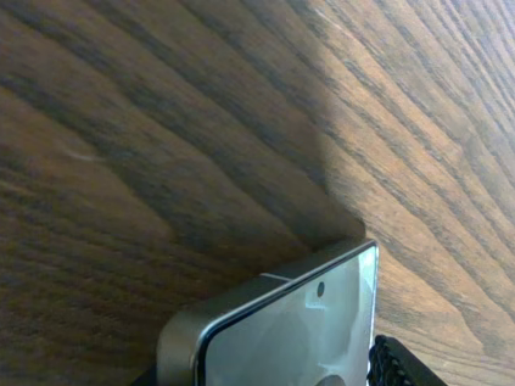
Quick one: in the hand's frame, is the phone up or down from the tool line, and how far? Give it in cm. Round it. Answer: Up: 2cm
